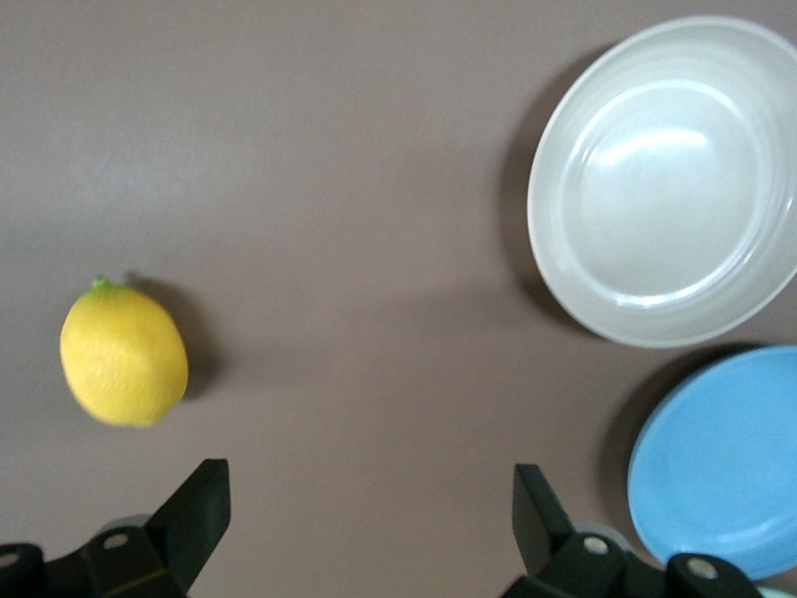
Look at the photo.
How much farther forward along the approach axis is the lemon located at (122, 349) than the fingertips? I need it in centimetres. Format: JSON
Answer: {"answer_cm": 10.6}
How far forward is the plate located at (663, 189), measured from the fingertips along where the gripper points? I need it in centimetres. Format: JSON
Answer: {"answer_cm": 16.1}
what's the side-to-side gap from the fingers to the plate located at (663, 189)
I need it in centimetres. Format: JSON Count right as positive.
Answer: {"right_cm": 18.0}
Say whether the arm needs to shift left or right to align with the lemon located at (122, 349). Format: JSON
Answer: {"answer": "left"}
